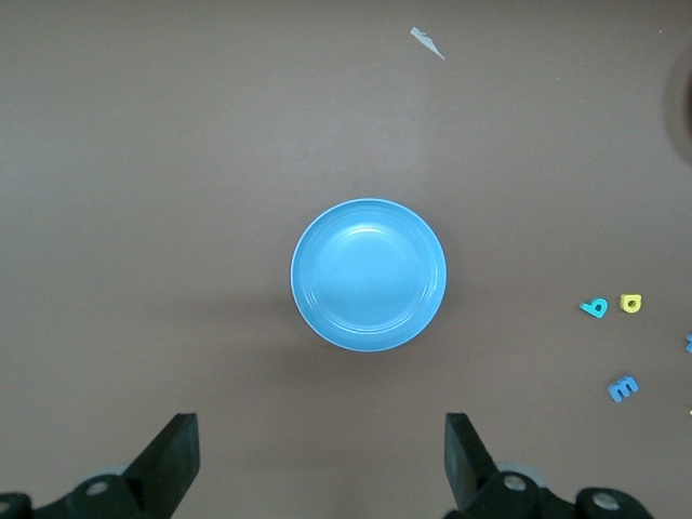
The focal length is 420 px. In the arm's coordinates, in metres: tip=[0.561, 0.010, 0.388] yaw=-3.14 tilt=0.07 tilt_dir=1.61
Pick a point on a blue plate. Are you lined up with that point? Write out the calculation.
Blue plate: pixel (369, 269)
Going straight down, the gripper lands at: (340, 265)
Error right in the image ≈ 0.037 m
Error up in the image ≈ -0.007 m
Image right, in the arm's axes = (cos(yaw), sin(yaw)) = (cos(-3.14), sin(-3.14)) = (-1.000, -0.002)
Image up, in the arm's axes = (-sin(yaw), cos(yaw)) = (0.002, -1.000)
Move = error right × image right + error up × image up = 0.037 × (-1.000, -0.002) + (-0.007) × (0.002, -1.000) = (-0.037, 0.007) m
New position = tip + move = (0.561, 0.010) + (-0.037, 0.007) = (0.524, 0.017) m
Length of the move = √((-0.037)² + 0.007²) = 0.038 m
Lined up (within 0.02 m)? 0.038 ≥ 0.02, so no
